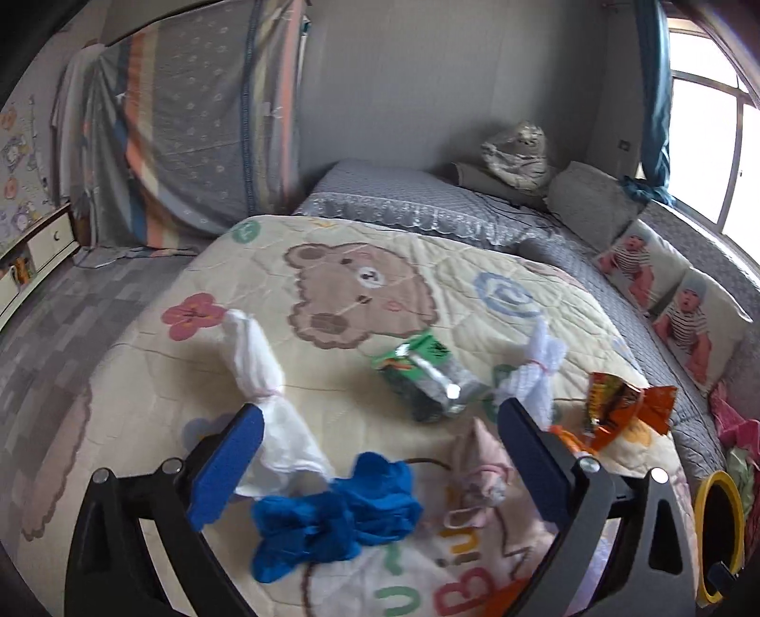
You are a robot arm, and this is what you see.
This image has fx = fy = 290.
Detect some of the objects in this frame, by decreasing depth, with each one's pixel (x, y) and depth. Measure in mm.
gray pillow: [470, 177]; 1640 mm
gray pillow: [589, 201]; 1348 mm
green snack bag: [421, 369]; 243 mm
white cloth: [530, 383]; 235 mm
pink cloth: [481, 466]; 179 mm
white cloth: [289, 460]; 146 mm
blue cloth: [376, 506]; 142 mm

